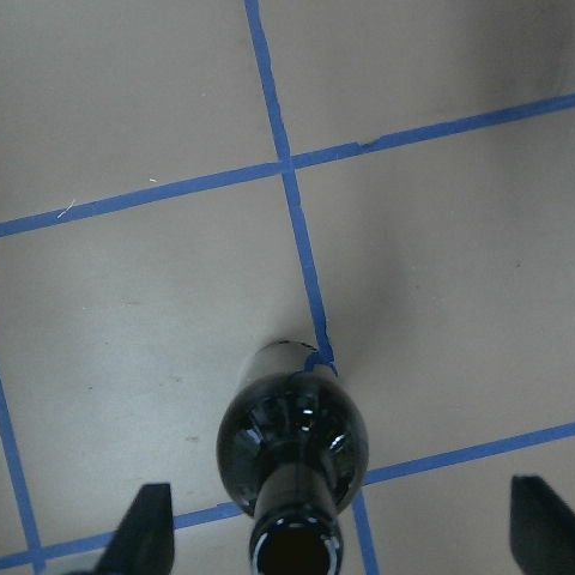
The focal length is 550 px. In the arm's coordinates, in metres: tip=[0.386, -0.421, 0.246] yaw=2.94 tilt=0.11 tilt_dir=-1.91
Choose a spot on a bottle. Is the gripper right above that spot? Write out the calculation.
Bottle: pixel (291, 443)
Where the gripper would land: (321, 421)
Gap right in the image ≈ -0.013 m
Gap up in the image ≈ -0.007 m
Image right, in the arm's axes = (cos(yaw), sin(yaw)) = (cos(2.94), sin(2.94)) = (-0.980, 0.200)
Image up, in the arm's axes = (-sin(yaw), cos(yaw)) = (-0.200, -0.980)
Move = gap right · image right + gap up · image up = -0.013 · (-0.980, 0.200) + (-0.007) · (-0.200, -0.980) = (0.014, 0.004) m
New position = tip + move = (0.386, -0.421) + (0.014, 0.004) = (0.400, -0.417) m
Distance to move = √(0.014² + 0.004²) = 0.015 m
Lined up (within 0.02 m)? 0.015 < 0.02, so yes
